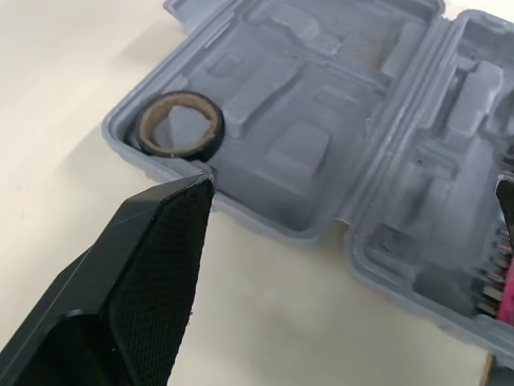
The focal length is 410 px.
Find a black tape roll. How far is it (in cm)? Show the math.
Location: (157, 110)
Edges: (138, 119), (223, 130)
Size in the image = sqrt((223 - 138)^2 + (130 - 119)^2) = 86 px
Actual size ≈ 4.3 cm
Distance from the camera = focal length * actual size / size in the image = 410 * 4.3 / 86 = 20.5 cm
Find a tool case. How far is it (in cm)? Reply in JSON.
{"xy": [373, 110], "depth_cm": 22.8}
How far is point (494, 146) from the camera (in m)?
0.23
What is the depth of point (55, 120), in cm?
21.3
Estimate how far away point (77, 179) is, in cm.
19.6
